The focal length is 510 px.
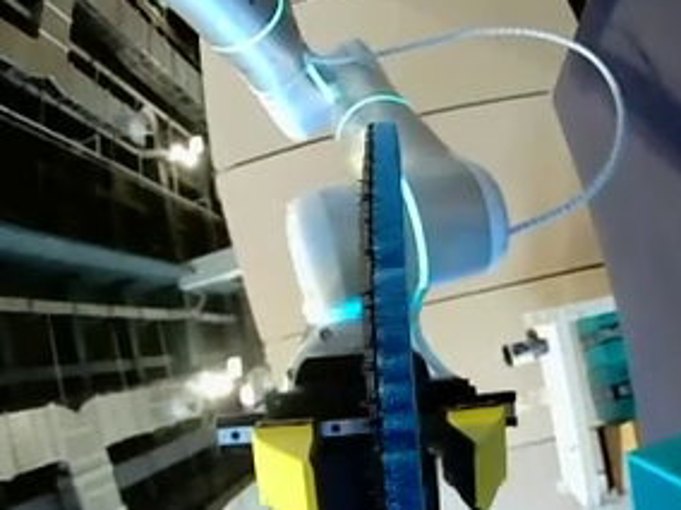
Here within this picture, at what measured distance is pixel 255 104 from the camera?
7.509 ft

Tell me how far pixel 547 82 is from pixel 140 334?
5.435 m

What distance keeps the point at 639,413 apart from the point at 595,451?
38.23 inches

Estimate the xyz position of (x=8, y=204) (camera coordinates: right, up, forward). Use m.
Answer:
(-3.298, 0.644, 4.244)

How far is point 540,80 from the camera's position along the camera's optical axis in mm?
2107

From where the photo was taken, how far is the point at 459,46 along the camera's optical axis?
2.181 meters

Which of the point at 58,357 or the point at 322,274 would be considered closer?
the point at 322,274

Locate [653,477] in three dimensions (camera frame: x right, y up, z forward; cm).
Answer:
(39.2, -27.2, 50.5)

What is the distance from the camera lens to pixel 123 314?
18.844ft

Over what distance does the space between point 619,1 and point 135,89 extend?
7097 mm

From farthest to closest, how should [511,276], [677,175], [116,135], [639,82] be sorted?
[116,135], [511,276], [639,82], [677,175]

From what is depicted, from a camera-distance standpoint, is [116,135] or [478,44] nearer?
[478,44]

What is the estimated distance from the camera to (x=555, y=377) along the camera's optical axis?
1.729 meters

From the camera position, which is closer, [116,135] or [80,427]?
[80,427]

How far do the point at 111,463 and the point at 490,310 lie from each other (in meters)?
4.371

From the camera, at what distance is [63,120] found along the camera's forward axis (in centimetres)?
514.3

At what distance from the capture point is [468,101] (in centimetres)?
215.0

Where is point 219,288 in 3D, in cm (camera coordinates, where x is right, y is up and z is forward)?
(-173.3, -43.7, 710.8)

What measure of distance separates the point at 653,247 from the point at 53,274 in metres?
5.482

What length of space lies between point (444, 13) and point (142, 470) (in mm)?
5271

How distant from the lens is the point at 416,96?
7.177 ft

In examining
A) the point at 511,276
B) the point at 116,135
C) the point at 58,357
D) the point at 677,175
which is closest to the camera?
the point at 677,175

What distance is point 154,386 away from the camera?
222.19 inches
